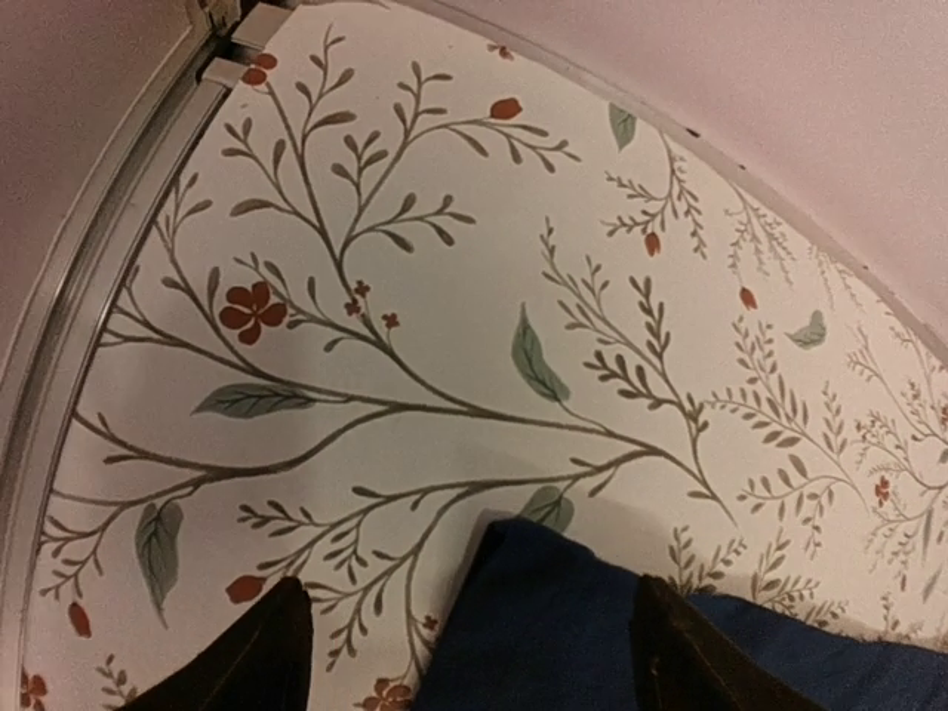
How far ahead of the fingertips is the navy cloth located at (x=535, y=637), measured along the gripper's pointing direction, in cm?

1.4 centimeters

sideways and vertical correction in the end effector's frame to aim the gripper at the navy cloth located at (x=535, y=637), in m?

Right: 0.018 meters and down: 0.037 meters

